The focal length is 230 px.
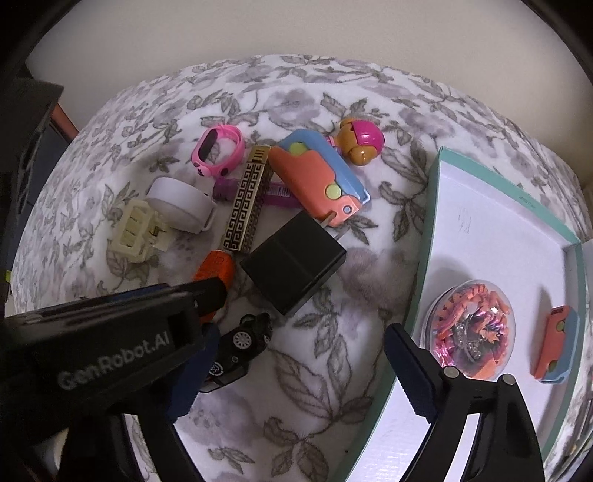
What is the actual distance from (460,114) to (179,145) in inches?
14.27

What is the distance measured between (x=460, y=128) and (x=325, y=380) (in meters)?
0.306

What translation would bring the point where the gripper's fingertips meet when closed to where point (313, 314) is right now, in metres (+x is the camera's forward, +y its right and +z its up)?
(0.018, 0.007, 0.002)

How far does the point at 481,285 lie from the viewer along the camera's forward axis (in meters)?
0.111

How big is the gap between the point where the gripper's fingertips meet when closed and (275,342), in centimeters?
2.8

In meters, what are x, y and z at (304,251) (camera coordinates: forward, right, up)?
(0.129, 0.002, 0.006)

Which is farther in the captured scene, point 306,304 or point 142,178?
point 142,178

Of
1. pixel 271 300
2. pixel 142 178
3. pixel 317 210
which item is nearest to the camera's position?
pixel 271 300

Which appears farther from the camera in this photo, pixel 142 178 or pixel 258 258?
pixel 142 178

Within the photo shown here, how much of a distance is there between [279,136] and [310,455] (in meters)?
0.274

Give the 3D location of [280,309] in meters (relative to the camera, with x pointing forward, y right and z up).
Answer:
(0.122, -0.011, -0.026)

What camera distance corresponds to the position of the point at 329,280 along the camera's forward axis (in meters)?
0.153

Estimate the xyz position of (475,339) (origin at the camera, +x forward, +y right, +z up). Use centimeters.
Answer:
(10.4, 10.8, -4.8)

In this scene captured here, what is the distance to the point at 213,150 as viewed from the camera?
204mm

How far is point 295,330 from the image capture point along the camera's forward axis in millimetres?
145

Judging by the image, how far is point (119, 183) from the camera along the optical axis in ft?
0.693

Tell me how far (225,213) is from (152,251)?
7.8 centimetres

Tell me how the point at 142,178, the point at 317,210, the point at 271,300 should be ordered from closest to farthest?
the point at 271,300 < the point at 317,210 < the point at 142,178

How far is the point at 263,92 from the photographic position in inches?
8.66

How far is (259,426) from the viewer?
12.4cm

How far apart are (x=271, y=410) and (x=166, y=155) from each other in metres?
0.272

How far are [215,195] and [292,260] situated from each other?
0.331 ft

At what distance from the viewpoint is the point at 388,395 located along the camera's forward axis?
0.099 metres

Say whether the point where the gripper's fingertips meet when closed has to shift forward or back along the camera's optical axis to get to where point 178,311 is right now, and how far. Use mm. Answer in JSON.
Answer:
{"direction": "back", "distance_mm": 73}

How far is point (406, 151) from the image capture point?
0.602 feet

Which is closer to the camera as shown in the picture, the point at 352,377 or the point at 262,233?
the point at 352,377

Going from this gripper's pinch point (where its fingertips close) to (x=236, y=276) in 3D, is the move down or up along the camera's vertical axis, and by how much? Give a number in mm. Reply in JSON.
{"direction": "up", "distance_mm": 26}
